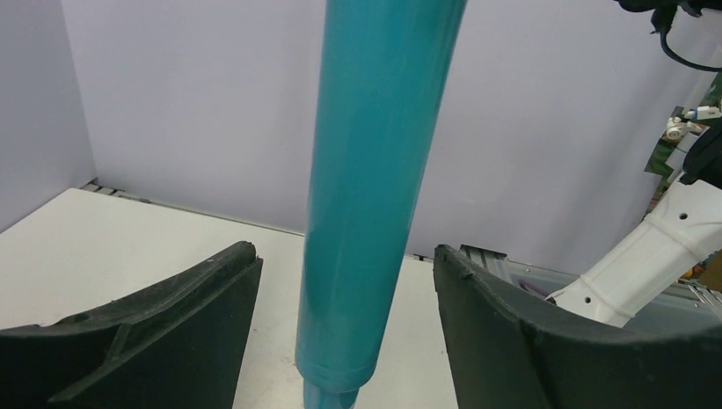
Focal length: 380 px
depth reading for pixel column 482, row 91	62 cm
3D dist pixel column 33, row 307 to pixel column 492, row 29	73 cm
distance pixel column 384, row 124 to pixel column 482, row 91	58 cm
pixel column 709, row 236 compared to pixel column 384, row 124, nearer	pixel column 384, row 124
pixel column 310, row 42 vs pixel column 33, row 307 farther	pixel column 310, row 42
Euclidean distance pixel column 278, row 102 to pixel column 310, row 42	11 cm
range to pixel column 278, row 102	65 cm
